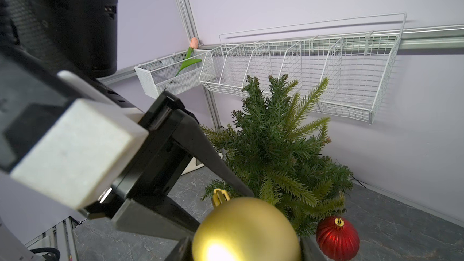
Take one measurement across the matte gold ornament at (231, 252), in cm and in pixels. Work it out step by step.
Actual span ~ 4.8 cm
Edges: (191, 249), (301, 259)
Apparent span = sqrt((301 - 191)**2 + (259 - 249)**2) = 110 px
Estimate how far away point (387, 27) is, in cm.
35.4
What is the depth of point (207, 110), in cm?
98.5
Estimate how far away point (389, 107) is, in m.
0.430
